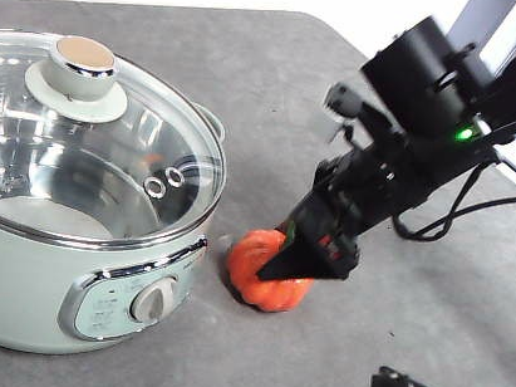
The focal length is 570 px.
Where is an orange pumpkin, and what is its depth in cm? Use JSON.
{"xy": [271, 297], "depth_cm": 53.6}
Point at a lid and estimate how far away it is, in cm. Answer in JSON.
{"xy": [45, 166], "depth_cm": 52.3}
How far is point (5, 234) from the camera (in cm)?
34.0
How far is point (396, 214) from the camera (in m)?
0.475
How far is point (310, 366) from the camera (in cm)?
53.0
